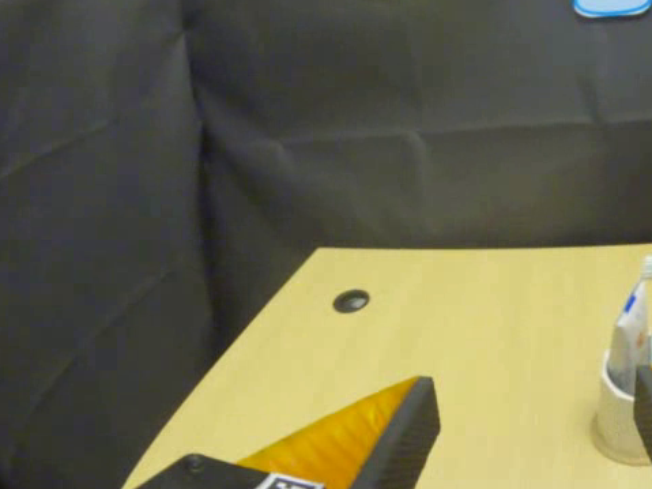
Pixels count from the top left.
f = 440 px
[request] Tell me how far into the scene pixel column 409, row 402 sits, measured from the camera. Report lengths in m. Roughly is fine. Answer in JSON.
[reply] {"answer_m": 0.14}
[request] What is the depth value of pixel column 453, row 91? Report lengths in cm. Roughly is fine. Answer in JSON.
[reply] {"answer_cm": 68}
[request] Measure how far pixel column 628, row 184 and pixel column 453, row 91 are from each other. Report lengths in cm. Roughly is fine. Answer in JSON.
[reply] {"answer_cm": 35}
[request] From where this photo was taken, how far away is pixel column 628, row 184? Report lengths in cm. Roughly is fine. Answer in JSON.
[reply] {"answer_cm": 58}
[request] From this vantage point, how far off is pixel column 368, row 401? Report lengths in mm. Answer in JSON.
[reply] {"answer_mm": 141}
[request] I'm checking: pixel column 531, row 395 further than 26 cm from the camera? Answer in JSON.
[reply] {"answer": true}
